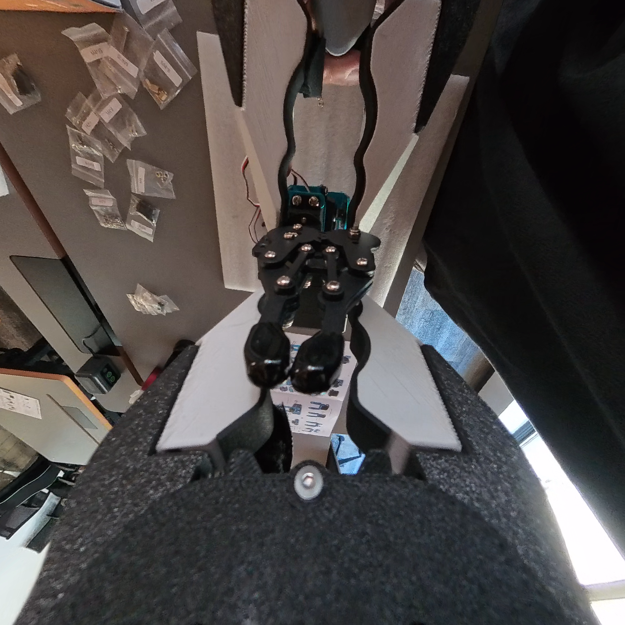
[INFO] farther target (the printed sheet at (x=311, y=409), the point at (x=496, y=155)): the printed sheet at (x=311, y=409)
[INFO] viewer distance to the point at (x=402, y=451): 0.064 metres
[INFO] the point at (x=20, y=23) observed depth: 0.271 metres
